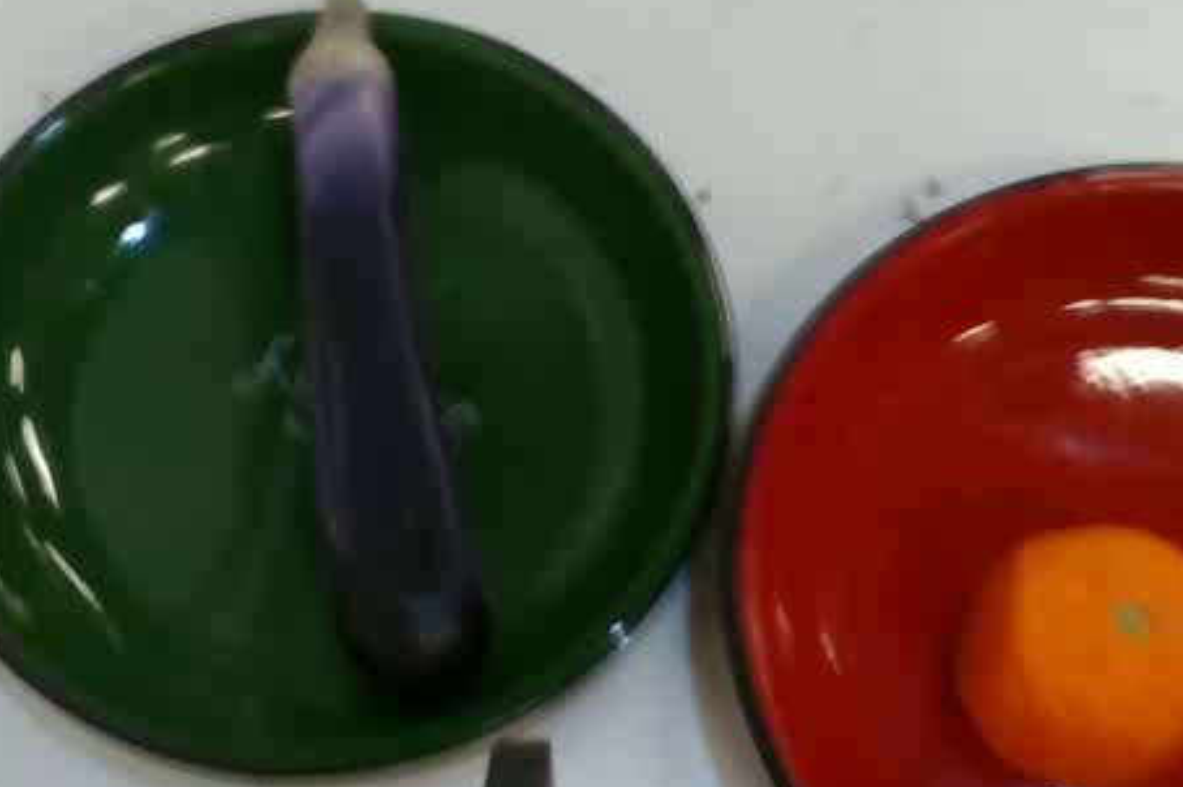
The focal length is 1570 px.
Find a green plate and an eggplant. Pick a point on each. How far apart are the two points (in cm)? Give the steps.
Green plate: at (113, 462), depth ~ 44.7 cm
Eggplant: at (407, 574), depth ~ 40.5 cm
Offset across the image ~ 9.3 cm
Depth offset = 44.7 - 40.5 = 4.2 cm
Distance = sqrt(offset across the image**2 + depth offset**2) = sqrt(9.3**2 + 4.2**2) = 10.2 cm
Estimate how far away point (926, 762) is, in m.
0.41
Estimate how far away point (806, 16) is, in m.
0.50
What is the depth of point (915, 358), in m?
0.45
